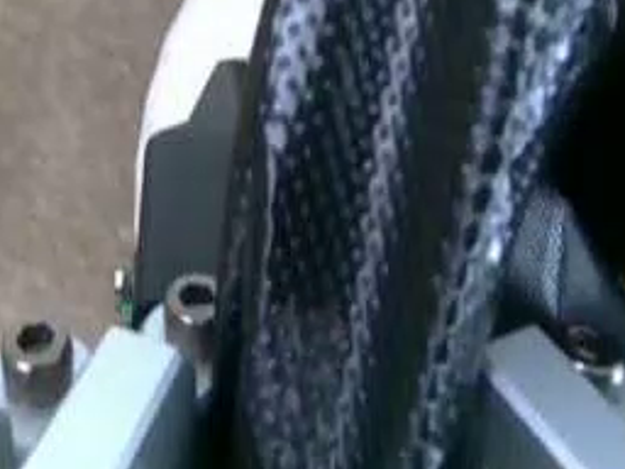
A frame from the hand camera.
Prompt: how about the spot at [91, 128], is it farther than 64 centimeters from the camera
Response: no

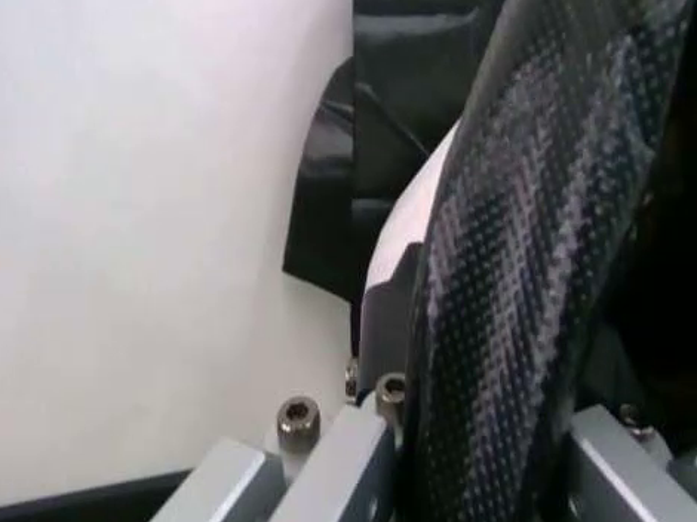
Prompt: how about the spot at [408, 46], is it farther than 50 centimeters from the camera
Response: no

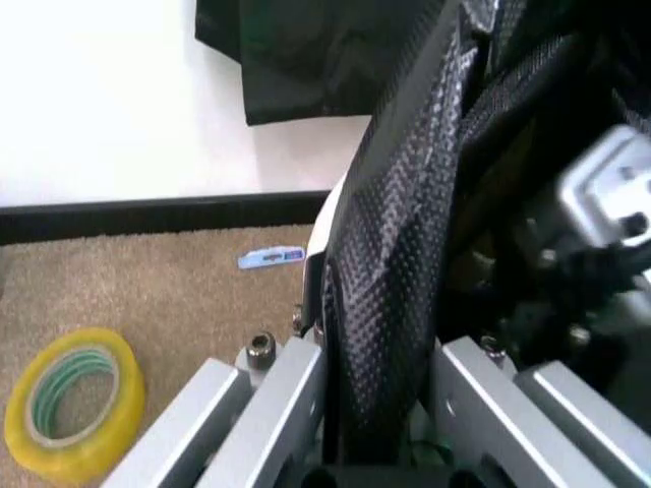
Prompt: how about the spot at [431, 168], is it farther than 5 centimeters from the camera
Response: yes

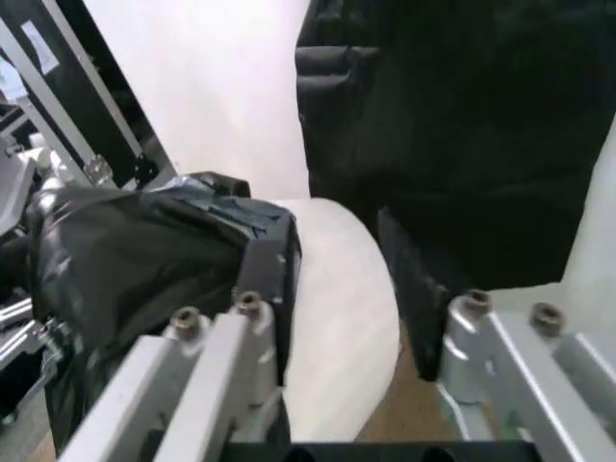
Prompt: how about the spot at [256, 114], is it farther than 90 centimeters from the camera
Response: no

